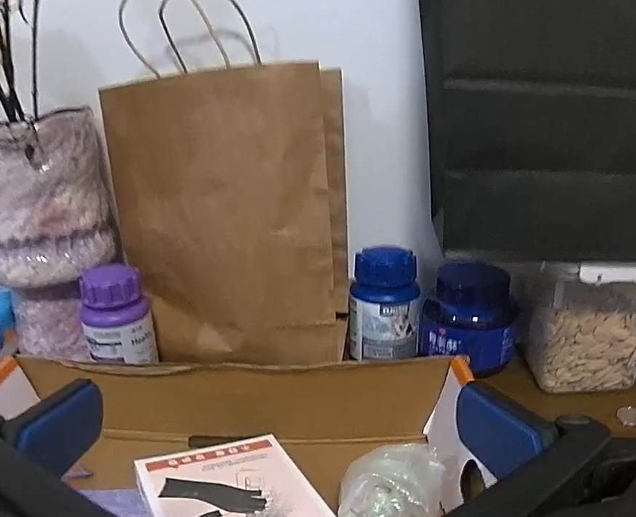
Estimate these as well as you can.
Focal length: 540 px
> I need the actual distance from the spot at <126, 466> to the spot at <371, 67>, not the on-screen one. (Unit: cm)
38.2 centimetres
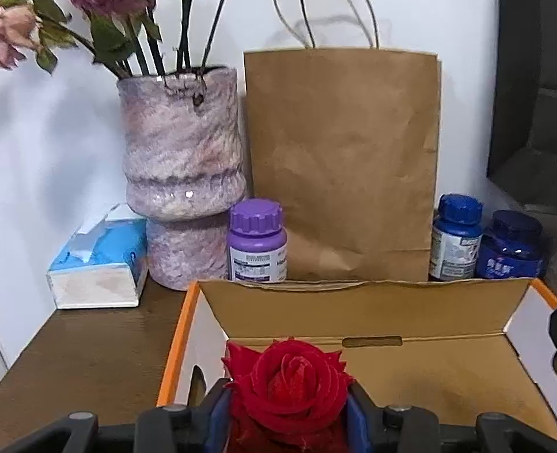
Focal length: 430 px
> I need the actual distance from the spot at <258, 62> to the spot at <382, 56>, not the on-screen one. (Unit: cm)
12.8 centimetres
